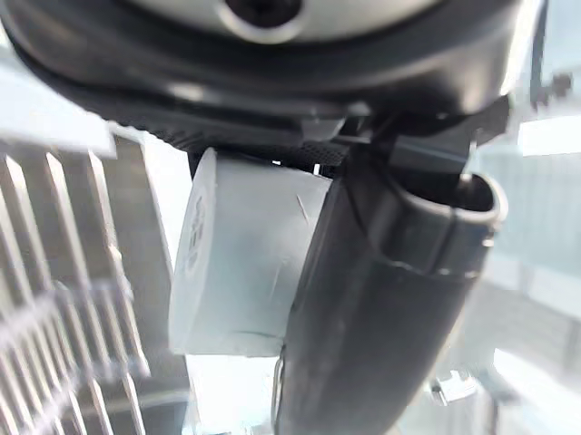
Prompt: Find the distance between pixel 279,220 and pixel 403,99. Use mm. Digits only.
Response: 44

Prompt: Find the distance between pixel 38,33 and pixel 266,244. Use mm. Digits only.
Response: 59

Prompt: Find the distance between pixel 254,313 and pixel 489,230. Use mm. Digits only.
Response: 59

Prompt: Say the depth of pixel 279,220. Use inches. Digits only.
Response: 3.1

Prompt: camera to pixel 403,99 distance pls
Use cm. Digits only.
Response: 5.0

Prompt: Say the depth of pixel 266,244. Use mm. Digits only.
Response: 77

